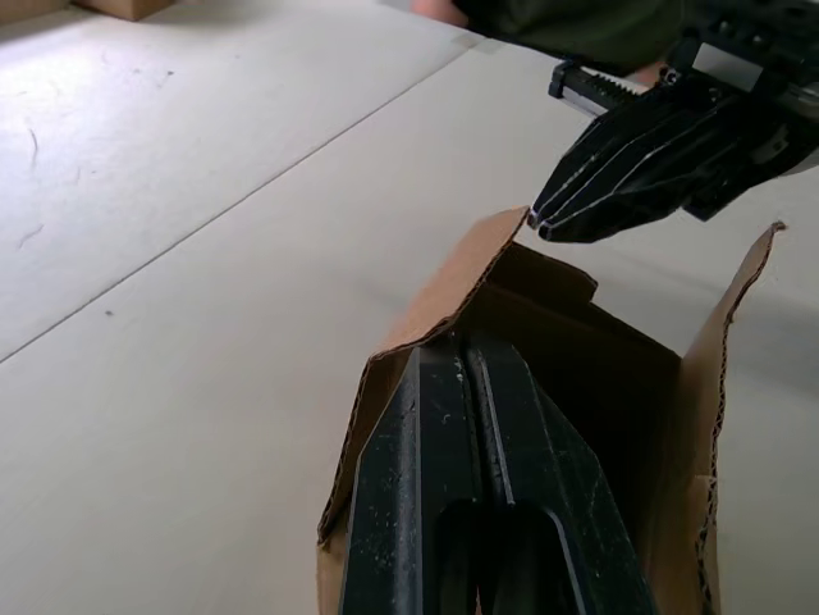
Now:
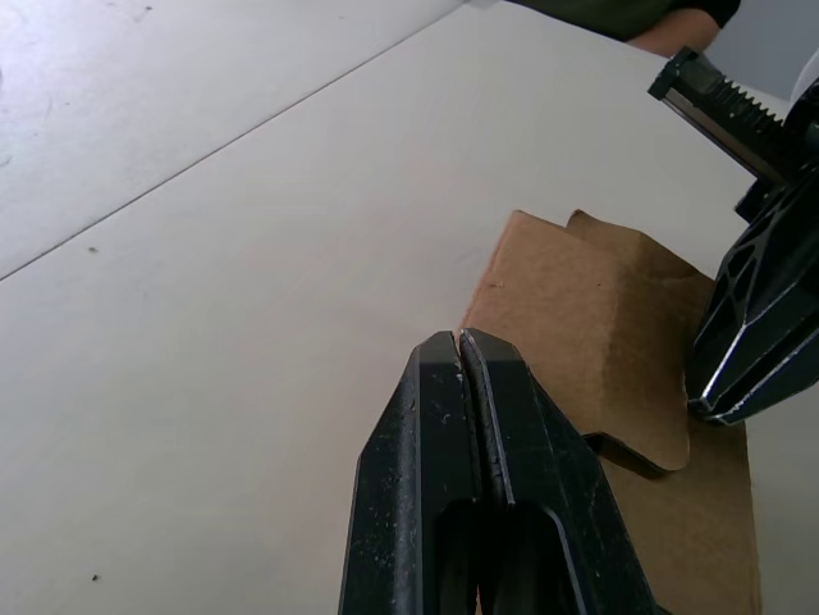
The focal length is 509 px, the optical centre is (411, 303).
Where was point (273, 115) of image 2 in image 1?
[281, 173]
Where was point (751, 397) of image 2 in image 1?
moved
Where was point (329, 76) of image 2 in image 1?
[336, 130]
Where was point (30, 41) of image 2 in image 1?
[64, 113]
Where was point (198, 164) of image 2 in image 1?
[210, 225]
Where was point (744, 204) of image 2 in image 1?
moved
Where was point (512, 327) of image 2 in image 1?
hidden
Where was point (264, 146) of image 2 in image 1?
[271, 204]
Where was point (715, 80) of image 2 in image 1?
moved
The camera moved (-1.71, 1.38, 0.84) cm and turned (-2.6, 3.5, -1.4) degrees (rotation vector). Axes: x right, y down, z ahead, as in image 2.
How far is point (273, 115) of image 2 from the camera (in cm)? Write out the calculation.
Same point in image 1: (281, 173)
Lens distortion: small
Corrected for the turn = (281, 173) rotated by (2.6, -3.5, 1.4) degrees = (249, 142)
Shift in y = 142 − 115 = 27 px
Pixels from centre = 142 − 303 = -161 px
Depth = (focal length × move down − pixels from centre × move ahead) ÷ shift = (509 × 1.38 − (-161) × 0.84) ÷ 27 = (702.42 − (-135.24)) ÷ 27 = 837.66 ÷ 27 = 31.0 cm
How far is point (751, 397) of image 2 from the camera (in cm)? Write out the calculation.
Same point in image 1: it moved, so can't triangulate
Depth ≈ 9.7 cm
